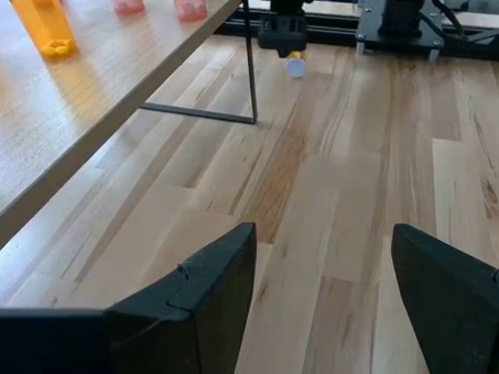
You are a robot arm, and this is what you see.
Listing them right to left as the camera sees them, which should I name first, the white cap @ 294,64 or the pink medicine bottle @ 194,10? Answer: the white cap
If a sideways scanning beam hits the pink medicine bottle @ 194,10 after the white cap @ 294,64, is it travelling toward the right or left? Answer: left
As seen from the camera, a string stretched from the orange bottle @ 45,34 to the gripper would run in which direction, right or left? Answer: right
